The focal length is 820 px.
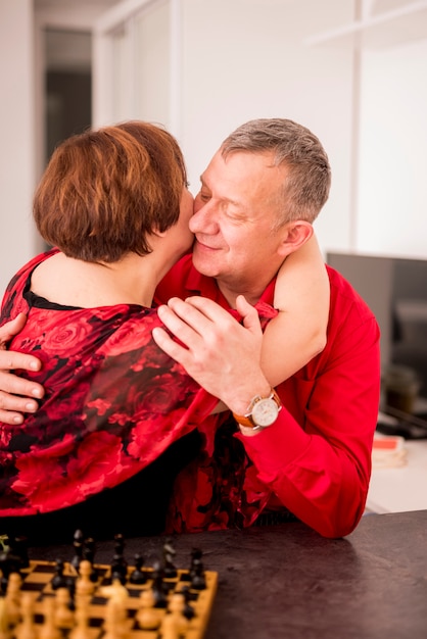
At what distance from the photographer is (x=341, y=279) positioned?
1.81 meters

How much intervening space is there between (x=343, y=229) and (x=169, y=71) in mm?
1448

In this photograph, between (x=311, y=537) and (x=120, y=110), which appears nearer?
(x=311, y=537)

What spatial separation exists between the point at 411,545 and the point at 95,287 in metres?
0.68

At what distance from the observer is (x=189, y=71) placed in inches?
175

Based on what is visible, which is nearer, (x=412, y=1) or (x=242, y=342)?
(x=242, y=342)

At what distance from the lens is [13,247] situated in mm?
5773

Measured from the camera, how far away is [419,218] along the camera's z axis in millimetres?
3650

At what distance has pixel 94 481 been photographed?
1354mm

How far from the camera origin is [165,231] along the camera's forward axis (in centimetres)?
149

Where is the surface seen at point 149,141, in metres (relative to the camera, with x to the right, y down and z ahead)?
(-0.11, -0.31, 1.45)

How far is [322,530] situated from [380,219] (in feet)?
9.24

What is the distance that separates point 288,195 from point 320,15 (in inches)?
115

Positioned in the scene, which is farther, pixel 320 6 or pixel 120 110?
pixel 120 110

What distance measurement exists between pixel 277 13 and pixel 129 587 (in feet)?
12.2

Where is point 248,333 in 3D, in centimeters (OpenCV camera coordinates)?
(6, 2, 138)

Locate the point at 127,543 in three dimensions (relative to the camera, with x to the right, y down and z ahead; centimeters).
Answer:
(-14, 36, 134)

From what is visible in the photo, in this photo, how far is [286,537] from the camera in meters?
1.38

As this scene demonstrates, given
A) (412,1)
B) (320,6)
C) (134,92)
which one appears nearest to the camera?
(412,1)

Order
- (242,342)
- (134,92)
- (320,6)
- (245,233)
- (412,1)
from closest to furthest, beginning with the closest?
(242,342) → (245,233) → (412,1) → (320,6) → (134,92)

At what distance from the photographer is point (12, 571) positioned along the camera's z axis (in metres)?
1.18

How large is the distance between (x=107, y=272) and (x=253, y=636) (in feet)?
2.21

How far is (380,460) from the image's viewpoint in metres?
3.16
